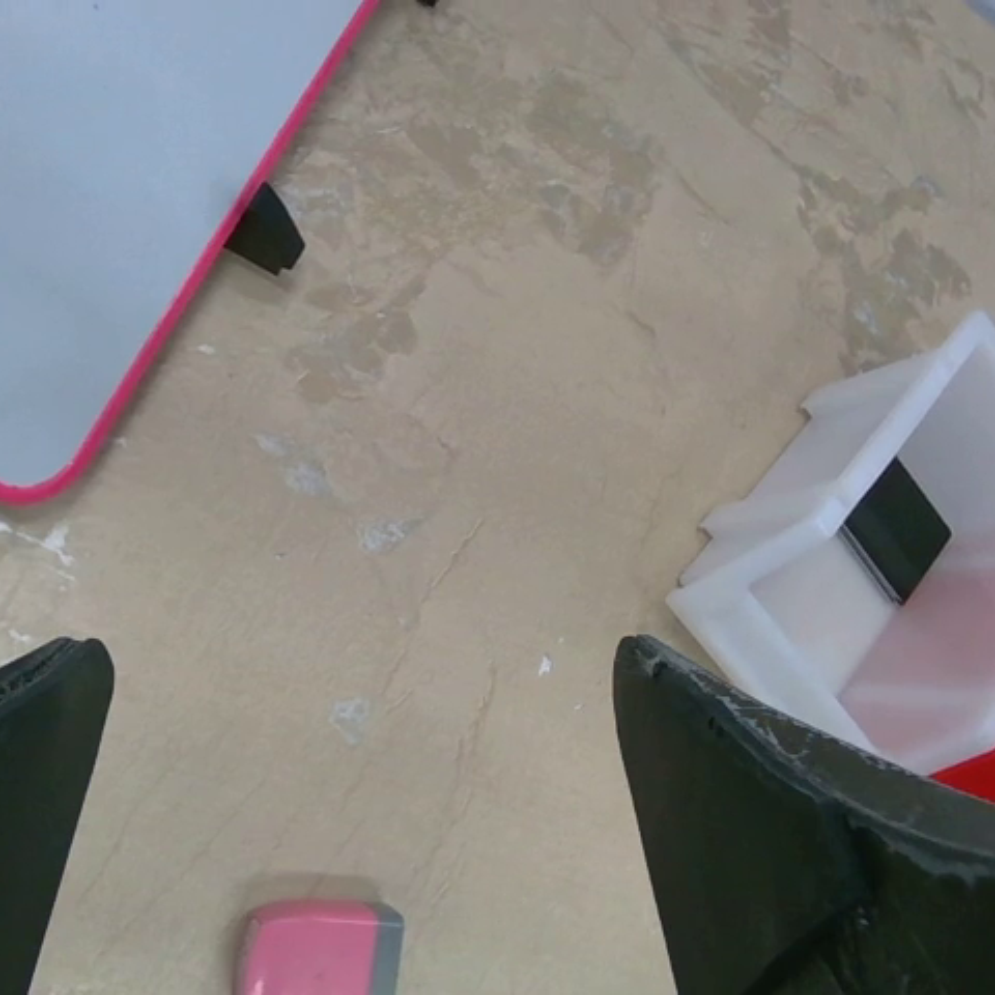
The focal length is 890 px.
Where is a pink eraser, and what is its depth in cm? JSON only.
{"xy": [320, 944], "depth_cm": 29.6}
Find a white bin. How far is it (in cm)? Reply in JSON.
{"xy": [904, 674], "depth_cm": 40.2}
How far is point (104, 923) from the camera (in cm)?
29.3
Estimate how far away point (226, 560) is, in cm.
32.5
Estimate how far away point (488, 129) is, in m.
0.39
